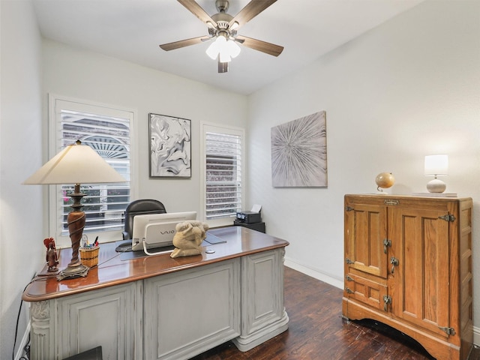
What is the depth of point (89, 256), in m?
1.50
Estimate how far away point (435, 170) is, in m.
1.93
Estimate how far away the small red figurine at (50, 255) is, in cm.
138.8
